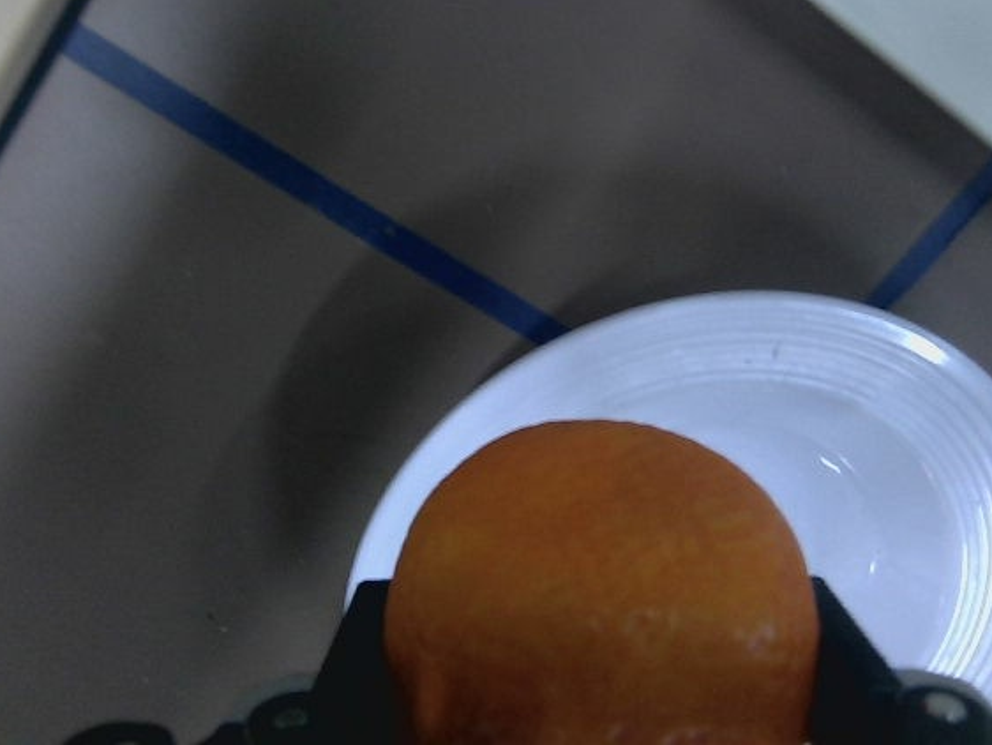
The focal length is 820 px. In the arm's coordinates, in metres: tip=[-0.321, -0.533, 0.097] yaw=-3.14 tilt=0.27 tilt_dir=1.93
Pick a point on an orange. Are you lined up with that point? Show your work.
Orange: at (599, 585)
Where the gripper would land: (537, 433)
Error right in the picture: about -0.003 m
Error up in the picture: about 0.030 m (measured parallel to the ground, though from here the point appears below the landing spot)
Picture right, in the arm's axes = (cos(yaw), sin(yaw)) = (cos(-3.14), sin(-3.14)) = (-1.000, -0.002)
Picture up, in the arm's axes = (-sin(yaw), cos(yaw)) = (0.002, -1.000)
Move = error right * picture right + error up * picture up = -0.003 * (-1.000, -0.002) + 0.030 * (0.002, -1.000) = (0.003, -0.030) m
Target = tip + move = (-0.321, -0.533) + (0.003, -0.030) = (-0.318, -0.563) m
Distance to move = sqrt(0.003^2 + (-0.030)^2) = 0.030 m
Lined up (within 0.02 m)? 0.030 >= 0.02, so no
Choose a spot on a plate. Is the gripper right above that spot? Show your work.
Plate: at (901, 466)
Where the gripper would land: (537, 433)
Error right in the picture: about 0.112 m
Error up in the picture: about -0.020 m
Picture right, in the arm's axes = (cos(yaw), sin(yaw)) = (cos(-3.14), sin(-3.14)) = (-1.000, -0.002)
Picture up, in the arm's axes = (-sin(yaw), cos(yaw)) = (0.002, -1.000)
Move = error right * picture right + error up * picture up = 0.112 * (-1.000, -0.002) + (-0.020) * (0.002, -1.000) = (-0.112, 0.020) m
Target = tip + move = (-0.321, -0.533) + (-0.112, 0.020) = (-0.433, -0.513) m
Distance to move = sqrt((-0.112)^2 + 0.020^2) = 0.114 m
Lined up (within 0.02 m)? 0.114 >= 0.02, so no
